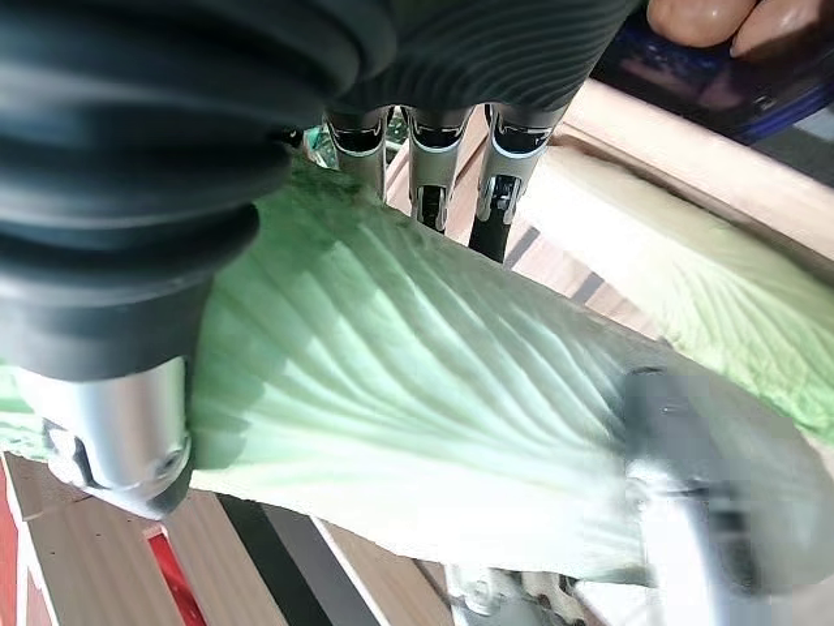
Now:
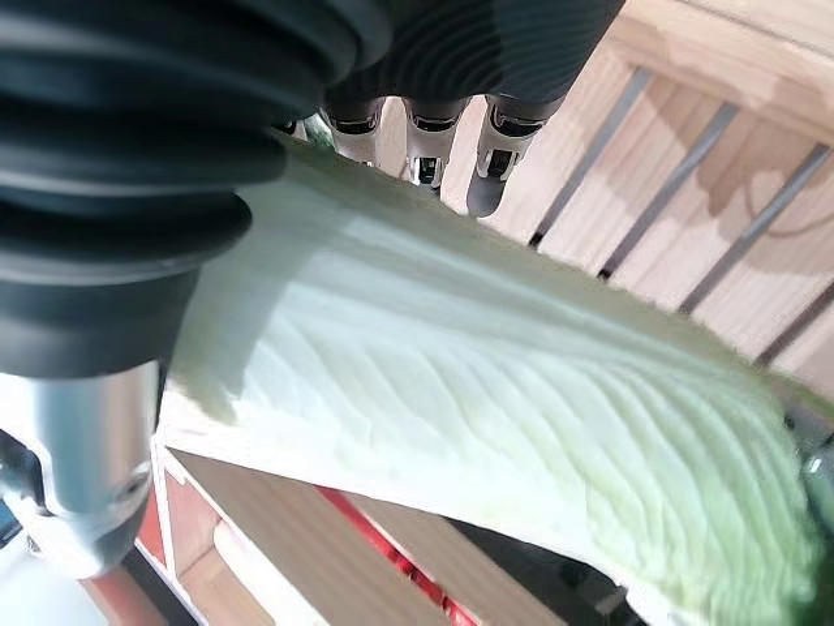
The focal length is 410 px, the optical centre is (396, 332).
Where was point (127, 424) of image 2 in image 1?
on the gripper
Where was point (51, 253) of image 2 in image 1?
on the gripper
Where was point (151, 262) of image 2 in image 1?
on the gripper
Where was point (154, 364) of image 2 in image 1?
on the gripper
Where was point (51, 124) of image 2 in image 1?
on the gripper
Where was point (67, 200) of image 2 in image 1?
on the gripper
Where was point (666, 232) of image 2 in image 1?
hidden
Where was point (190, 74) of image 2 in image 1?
on the gripper
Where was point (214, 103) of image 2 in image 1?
on the gripper
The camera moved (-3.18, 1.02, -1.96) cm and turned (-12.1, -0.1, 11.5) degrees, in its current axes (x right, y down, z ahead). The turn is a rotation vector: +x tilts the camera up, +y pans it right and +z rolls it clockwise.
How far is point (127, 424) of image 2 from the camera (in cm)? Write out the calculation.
In image 1: it moves with the camera, so can't triangulate
Estimated depth ≈ 6.7 cm
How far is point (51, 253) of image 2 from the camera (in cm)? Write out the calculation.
In image 1: it moves with the camera, so can't triangulate
Estimated depth ≈ 4.6 cm
